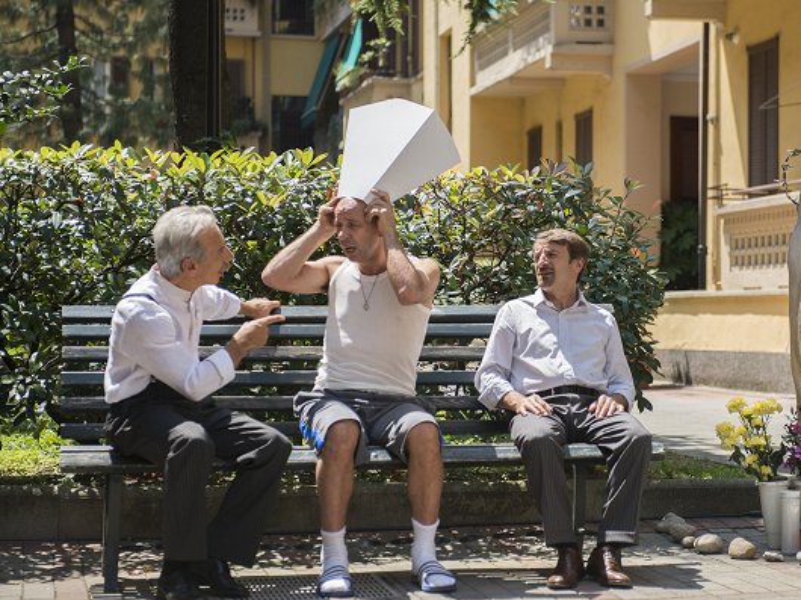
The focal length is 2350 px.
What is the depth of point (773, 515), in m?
10.873
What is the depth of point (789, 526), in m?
10.791
